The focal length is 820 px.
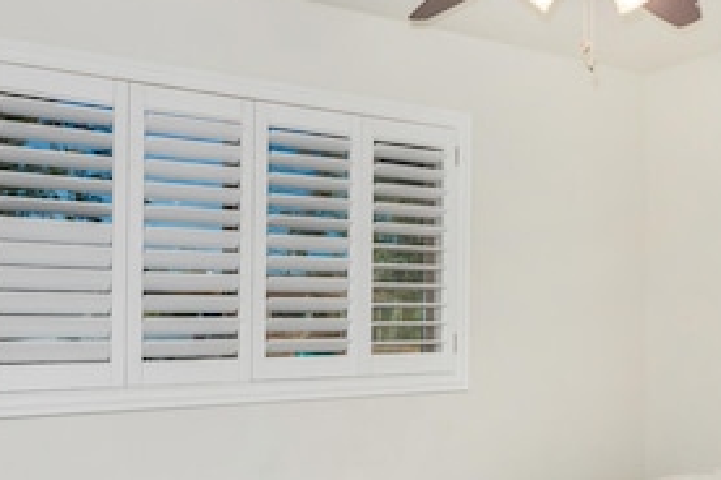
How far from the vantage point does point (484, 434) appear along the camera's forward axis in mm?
3567

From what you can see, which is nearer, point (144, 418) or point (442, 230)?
point (144, 418)

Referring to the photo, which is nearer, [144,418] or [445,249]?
[144,418]

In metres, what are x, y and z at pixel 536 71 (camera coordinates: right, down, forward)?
(0.83, -0.77, 3.89)

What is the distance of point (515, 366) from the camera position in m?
3.68

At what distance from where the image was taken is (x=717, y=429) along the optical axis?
367 centimetres

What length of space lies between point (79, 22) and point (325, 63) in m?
0.91

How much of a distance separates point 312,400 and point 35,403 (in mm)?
994

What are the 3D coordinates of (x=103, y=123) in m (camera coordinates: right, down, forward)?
(-0.86, -0.38, 2.94)

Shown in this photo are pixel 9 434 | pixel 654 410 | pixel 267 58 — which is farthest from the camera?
pixel 654 410

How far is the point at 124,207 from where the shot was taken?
2.92m

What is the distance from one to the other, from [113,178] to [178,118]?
0.33m

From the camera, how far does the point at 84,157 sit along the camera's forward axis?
2895 mm

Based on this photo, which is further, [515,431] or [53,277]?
[515,431]

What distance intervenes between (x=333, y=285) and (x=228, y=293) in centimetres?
43

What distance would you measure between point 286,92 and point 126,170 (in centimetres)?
69

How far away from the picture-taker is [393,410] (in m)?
3.37

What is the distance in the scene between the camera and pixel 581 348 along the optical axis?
12.7ft

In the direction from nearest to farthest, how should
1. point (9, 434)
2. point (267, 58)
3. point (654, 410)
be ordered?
point (9, 434)
point (267, 58)
point (654, 410)

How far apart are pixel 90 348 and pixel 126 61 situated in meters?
1.00

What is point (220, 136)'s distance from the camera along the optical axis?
3133mm

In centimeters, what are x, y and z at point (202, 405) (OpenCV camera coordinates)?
(-57, 61, 300)

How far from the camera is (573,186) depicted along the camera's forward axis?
395 centimetres
